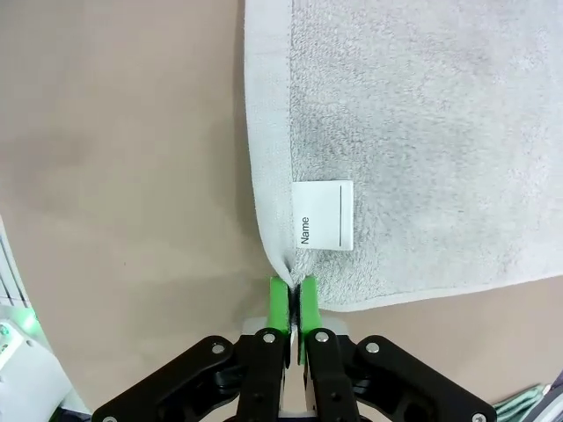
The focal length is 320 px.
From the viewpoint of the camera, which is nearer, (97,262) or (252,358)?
(252,358)

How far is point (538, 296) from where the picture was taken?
0.200 m

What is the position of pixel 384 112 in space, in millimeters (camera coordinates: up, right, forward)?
(48, 46, 134)

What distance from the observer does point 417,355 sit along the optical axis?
0.668 feet

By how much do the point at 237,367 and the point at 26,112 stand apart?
5.97 inches

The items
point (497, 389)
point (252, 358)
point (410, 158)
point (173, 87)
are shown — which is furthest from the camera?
point (497, 389)

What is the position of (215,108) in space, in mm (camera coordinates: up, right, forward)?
(46, -28, 127)

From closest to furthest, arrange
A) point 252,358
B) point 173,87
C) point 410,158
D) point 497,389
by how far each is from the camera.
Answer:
point 252,358 < point 173,87 < point 410,158 < point 497,389

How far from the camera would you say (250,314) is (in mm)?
172

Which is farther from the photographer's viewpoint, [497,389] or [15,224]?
[497,389]

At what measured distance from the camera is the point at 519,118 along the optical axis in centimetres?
13.8

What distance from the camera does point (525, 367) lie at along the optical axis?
0.249 m

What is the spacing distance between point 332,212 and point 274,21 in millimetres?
88

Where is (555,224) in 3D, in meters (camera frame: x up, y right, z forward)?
(-0.005, 0.199, 0.171)

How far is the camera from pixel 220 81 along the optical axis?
12.3 cm

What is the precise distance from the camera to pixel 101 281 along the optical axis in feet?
0.513

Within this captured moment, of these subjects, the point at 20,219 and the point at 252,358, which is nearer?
the point at 252,358

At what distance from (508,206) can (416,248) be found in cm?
6.8

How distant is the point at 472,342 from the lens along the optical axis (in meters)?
0.208

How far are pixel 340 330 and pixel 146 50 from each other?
5.44 inches

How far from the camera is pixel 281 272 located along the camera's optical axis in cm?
14.1

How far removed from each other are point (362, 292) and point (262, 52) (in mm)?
131

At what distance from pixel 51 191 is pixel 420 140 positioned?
18.6 cm
